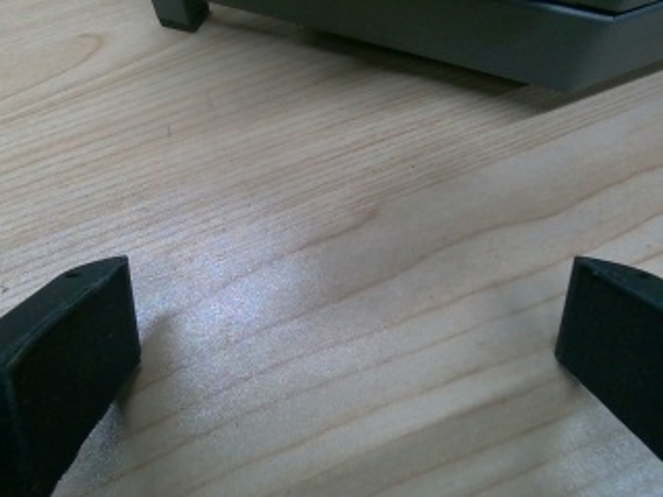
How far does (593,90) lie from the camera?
15.2 cm

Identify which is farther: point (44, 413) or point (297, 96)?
point (297, 96)

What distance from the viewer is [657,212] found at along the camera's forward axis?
129 mm

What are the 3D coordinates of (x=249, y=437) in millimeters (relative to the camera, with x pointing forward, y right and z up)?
(97, -18, -41)

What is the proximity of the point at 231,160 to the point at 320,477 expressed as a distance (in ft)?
0.290

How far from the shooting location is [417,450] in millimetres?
98

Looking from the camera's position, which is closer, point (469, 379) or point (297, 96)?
point (469, 379)

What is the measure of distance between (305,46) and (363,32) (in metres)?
0.024

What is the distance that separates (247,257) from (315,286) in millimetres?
20

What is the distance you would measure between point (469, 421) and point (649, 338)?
4.2 cm

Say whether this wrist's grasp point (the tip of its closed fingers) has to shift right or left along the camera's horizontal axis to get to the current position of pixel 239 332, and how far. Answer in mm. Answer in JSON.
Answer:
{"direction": "left", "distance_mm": 25}

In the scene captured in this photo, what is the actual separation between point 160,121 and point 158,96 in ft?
0.038

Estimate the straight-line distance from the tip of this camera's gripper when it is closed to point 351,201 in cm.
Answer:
2.5

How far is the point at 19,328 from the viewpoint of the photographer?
2.28 inches

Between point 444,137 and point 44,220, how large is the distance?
0.393 feet

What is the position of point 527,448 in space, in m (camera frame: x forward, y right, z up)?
(0.099, 0.042, -0.043)

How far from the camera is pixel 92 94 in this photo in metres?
0.144

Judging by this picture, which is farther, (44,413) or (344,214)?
(344,214)

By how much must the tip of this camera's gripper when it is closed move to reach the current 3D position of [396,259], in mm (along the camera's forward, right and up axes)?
(7, 15, 3)

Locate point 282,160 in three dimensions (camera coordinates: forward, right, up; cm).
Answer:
(13.3, -1.5, 2.6)

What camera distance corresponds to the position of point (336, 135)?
13.9 centimetres

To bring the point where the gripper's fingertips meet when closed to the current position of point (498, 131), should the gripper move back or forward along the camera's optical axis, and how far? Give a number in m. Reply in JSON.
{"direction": "forward", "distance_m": 0.029}

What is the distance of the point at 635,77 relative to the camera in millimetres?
156

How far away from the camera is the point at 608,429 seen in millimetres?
102

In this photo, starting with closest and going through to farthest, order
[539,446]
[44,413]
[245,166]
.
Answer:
[44,413] < [539,446] < [245,166]

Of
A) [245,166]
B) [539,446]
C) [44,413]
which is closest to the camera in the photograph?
[44,413]

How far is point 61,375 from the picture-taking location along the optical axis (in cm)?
6.2
